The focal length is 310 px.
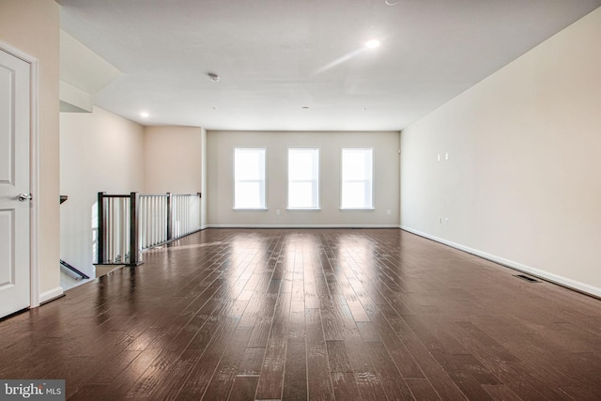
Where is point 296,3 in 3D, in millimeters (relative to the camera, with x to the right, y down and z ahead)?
(-39, -1816, 2822)

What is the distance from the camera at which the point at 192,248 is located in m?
5.52

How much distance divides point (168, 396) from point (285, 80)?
4.33 metres

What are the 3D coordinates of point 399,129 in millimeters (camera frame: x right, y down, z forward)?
(2738, -1972, 8469)

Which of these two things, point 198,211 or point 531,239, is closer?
point 531,239

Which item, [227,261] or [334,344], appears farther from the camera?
[227,261]

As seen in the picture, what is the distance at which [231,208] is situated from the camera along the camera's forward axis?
8.78 m

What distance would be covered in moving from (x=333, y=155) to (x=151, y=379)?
7761 millimetres

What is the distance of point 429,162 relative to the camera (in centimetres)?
670

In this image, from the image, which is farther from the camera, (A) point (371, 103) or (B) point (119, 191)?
(B) point (119, 191)

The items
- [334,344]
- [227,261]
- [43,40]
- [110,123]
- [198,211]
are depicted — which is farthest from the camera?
[198,211]

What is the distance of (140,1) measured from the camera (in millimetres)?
2824

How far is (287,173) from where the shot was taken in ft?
28.8

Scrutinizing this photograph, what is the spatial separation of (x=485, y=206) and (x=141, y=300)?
4.73m

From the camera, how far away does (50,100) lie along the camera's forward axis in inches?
108

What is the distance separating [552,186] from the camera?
342 centimetres

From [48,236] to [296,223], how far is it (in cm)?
647

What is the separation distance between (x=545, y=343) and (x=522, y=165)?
8.78ft

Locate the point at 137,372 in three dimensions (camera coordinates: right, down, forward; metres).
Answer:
(-0.85, 0.90, 1.61)

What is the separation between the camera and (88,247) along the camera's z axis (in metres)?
6.00

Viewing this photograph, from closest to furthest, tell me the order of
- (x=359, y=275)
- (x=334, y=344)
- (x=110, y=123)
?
(x=334, y=344) < (x=359, y=275) < (x=110, y=123)

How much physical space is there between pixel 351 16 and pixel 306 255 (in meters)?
3.23

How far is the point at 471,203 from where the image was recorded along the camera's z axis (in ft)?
16.5
